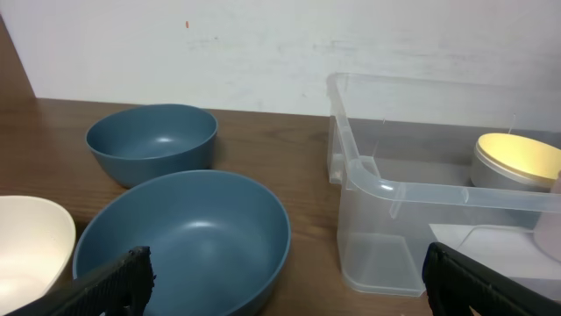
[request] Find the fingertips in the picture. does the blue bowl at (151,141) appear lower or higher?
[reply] Higher
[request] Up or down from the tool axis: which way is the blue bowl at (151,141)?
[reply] Down
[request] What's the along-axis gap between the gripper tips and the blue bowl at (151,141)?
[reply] 35.4 centimeters
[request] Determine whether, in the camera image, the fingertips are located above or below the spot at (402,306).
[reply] Above
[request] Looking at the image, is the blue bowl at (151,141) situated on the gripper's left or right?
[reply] Left
